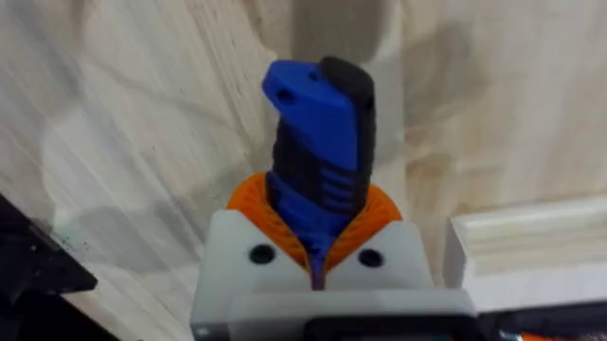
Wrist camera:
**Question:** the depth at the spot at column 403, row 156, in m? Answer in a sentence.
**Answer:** The distance between the lens and the spot at column 403, row 156 is 0.312 m.

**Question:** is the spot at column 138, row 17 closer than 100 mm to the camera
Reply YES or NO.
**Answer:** NO

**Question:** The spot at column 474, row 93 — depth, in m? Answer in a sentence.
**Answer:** Relative to the camera, the spot at column 474, row 93 sits at a depth of 0.273 m.

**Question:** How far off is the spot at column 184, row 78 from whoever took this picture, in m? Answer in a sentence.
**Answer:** From where the picture was taken, the spot at column 184, row 78 is about 0.258 m away.

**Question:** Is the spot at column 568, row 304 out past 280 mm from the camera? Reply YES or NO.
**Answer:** YES

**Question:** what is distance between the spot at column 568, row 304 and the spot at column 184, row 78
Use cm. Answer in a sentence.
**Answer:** distance from the spot at column 568, row 304 to the spot at column 184, row 78 is roughly 46.2 cm

